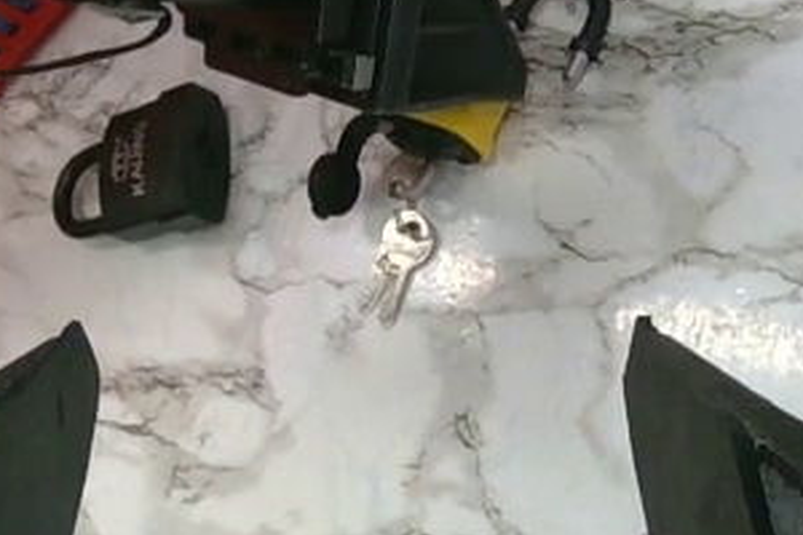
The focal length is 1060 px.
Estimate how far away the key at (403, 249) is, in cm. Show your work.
True span ≈ 3.7 cm
Opposite edges: (370, 308), (421, 217)
Span in the image = √((421 − 370)² + (308 − 217)²) = 104 px
Depth = focal length × true span / span in the image = 1060 × 3.7 / 104 = 37.7 cm
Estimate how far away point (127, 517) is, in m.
0.404
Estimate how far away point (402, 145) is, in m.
0.367
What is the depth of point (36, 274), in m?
0.466
